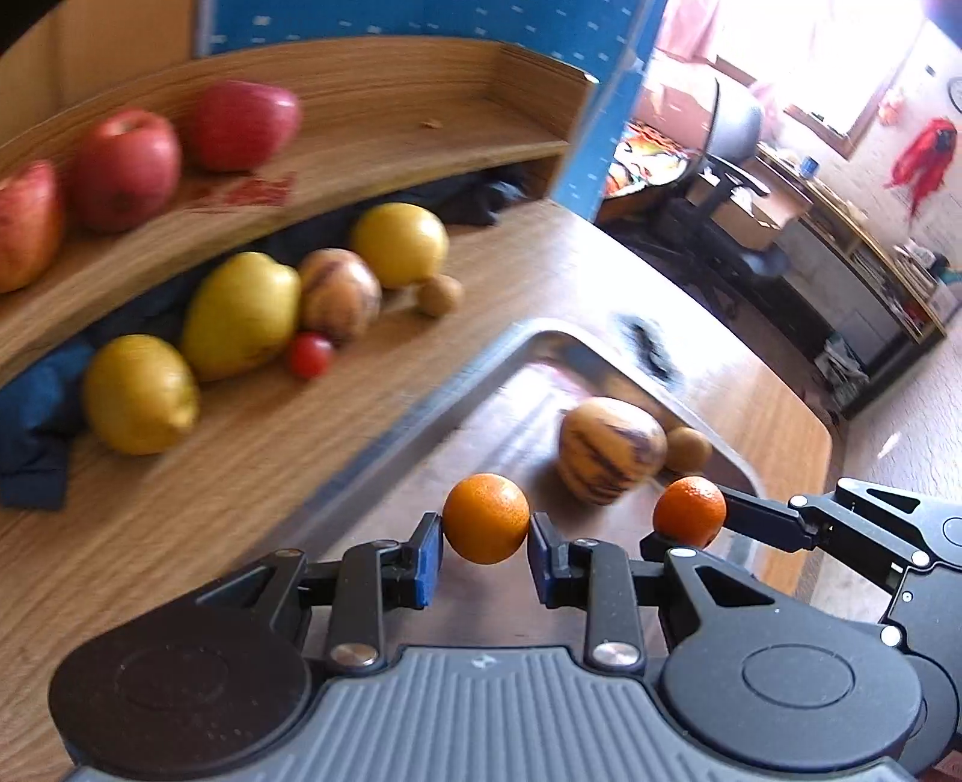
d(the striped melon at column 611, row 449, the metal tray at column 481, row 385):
8cm
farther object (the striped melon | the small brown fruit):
the small brown fruit
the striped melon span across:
5cm
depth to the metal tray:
24cm
